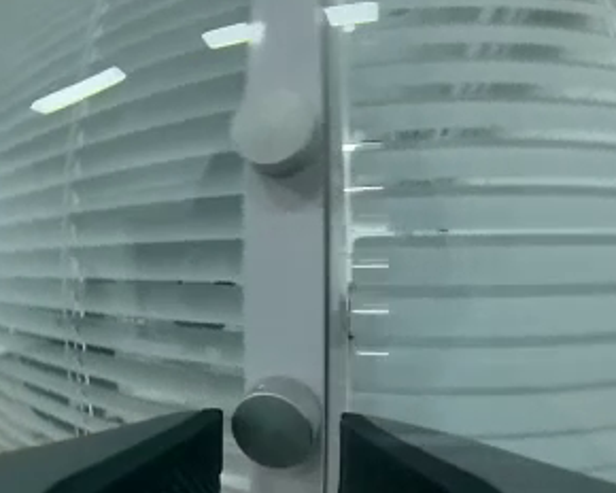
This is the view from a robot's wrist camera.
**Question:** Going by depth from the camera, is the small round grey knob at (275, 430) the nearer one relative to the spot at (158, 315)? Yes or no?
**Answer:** Yes

